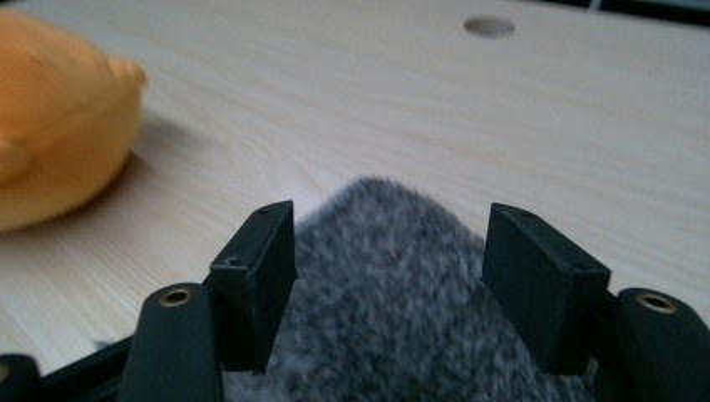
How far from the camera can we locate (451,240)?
0.15 metres

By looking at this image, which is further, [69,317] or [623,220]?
[623,220]

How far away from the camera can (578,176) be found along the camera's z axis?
0.21m

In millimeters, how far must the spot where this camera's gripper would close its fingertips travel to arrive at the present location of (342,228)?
58

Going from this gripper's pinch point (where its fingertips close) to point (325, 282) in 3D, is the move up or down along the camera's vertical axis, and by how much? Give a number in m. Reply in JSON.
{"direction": "down", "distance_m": 0.027}

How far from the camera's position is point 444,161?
0.737ft

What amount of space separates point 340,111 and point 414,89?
0.205 feet

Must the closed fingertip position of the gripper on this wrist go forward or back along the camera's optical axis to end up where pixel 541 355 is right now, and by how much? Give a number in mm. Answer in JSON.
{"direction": "back", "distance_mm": 37}

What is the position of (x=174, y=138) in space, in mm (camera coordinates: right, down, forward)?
(-127, -44, 257)

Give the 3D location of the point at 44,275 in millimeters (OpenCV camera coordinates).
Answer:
(-156, 38, 182)

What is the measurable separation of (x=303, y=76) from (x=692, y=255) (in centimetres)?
27.7

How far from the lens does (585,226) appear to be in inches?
7.31

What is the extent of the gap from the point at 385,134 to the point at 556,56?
0.601 feet

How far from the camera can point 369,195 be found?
0.572ft

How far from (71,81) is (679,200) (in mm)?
314

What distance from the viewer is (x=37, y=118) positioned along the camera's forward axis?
0.16 m

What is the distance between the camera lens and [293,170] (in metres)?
0.23

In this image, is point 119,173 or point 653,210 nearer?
point 653,210

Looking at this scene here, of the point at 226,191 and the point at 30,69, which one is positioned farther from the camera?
the point at 226,191

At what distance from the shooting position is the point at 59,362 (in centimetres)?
15.0

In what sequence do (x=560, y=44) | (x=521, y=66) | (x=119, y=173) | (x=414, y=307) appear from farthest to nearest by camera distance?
1. (x=560, y=44)
2. (x=521, y=66)
3. (x=119, y=173)
4. (x=414, y=307)

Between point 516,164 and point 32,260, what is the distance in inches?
10.76

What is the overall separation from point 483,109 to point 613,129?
0.275ft

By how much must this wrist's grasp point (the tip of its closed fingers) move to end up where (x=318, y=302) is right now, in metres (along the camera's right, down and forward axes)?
(-0.023, 0.033, 0.029)

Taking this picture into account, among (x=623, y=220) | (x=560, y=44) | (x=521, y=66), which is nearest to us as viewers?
(x=623, y=220)

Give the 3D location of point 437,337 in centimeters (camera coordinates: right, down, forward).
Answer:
(3.0, 4.9, 12.9)

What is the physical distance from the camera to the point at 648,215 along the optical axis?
188 mm
